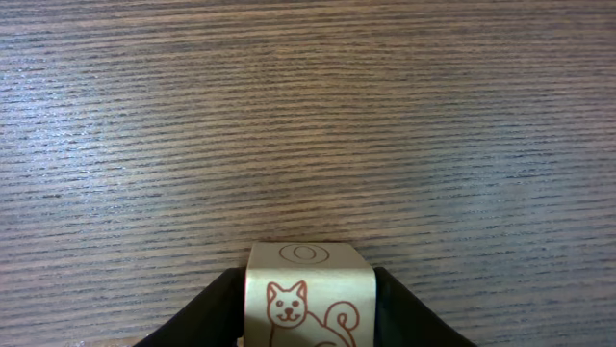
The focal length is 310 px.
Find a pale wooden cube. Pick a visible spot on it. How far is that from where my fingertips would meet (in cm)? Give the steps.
Where the fingertips would meet: at (307, 284), depth ≈ 9.5 cm
Pale wooden cube: at (311, 282), depth ≈ 7.3 cm
Ahead = object depth - fingertip depth = 7.3 - 9.5 = -2.2 cm
Right of the fingertips ≈ 0.1 cm
Down from the fingertips ≈ -0.8 cm
Straight-line distance = sqrt(ahead^2 + right^2 + down^2) = sqrt((-2.2)^2 + 0.1^2 + (-0.8)^2) = 2.3 cm
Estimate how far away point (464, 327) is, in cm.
10.9
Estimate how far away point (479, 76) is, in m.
0.11
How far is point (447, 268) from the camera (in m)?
0.11
